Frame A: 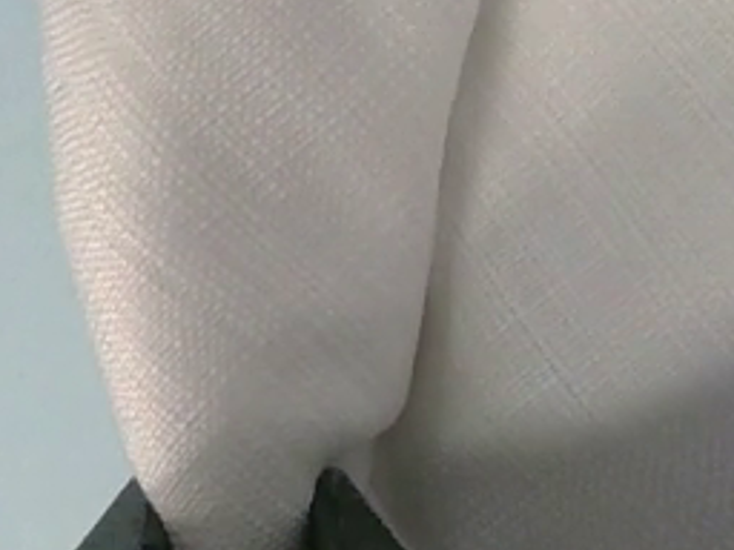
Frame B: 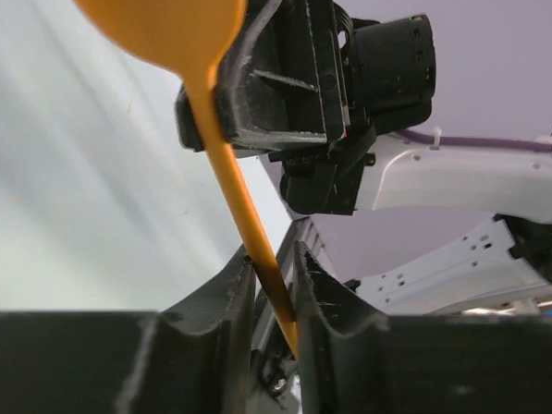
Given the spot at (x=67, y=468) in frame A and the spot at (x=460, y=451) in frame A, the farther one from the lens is the spot at (x=67, y=468) in frame A.
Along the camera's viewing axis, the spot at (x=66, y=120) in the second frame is 33.6cm out.
